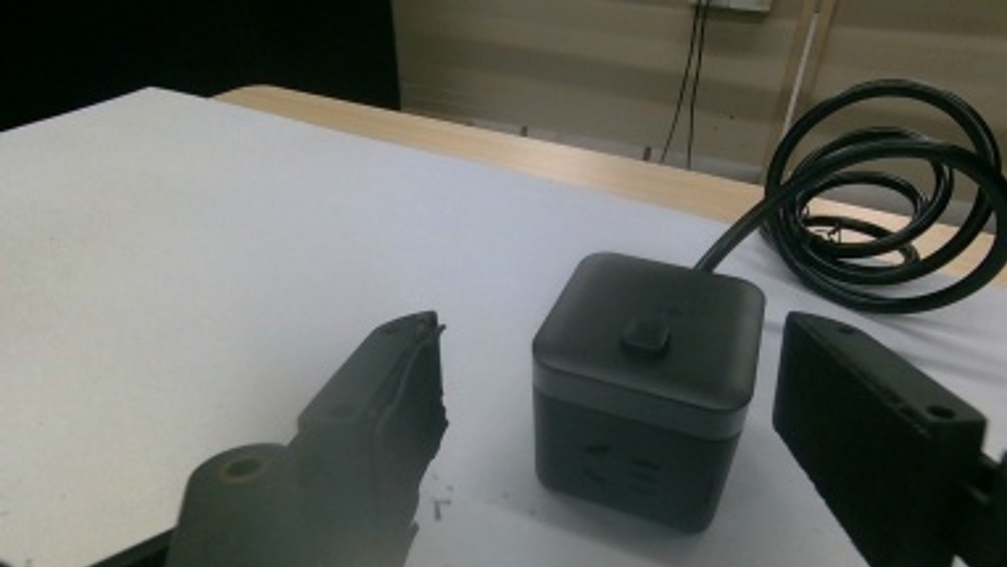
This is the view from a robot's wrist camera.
**Question:** Estimate depth: the cube. Use millimetres. No need to be exact.
**Answer:** I'd say 145mm.

**Question:** Tell me the width of the cube in the real world. Use millimetres. No need to be exact.
**Answer:** Around 57mm, I'd say.

